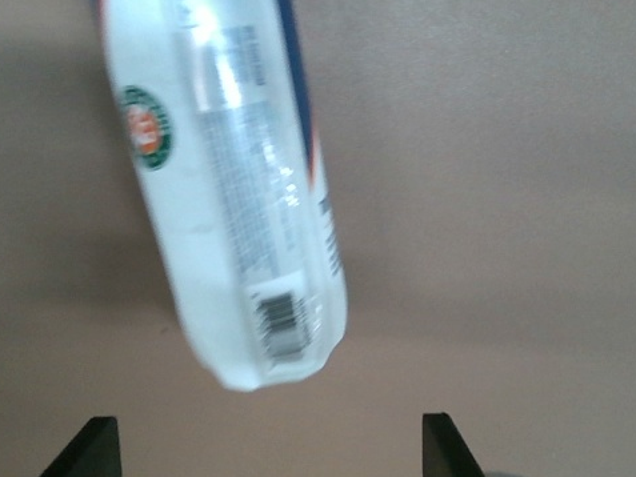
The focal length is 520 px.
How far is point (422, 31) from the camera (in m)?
0.23
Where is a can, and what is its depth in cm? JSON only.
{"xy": [218, 155], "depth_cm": 17.0}
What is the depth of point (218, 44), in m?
0.16
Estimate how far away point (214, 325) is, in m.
0.20
